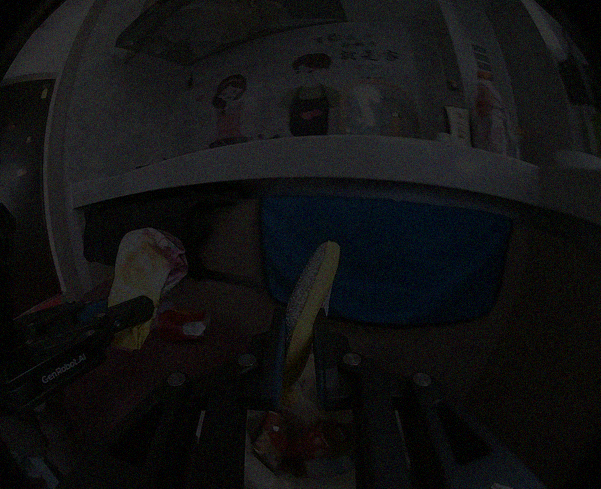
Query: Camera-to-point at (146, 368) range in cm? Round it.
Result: 30 cm
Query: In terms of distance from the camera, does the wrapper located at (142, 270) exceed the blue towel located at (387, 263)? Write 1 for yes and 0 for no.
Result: 0
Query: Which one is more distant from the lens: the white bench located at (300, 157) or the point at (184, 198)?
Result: the point at (184, 198)
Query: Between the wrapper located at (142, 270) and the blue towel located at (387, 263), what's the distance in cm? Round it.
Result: 27 cm
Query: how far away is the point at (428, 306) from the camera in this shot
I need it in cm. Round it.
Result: 28 cm
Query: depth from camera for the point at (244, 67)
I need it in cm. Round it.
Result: 78 cm
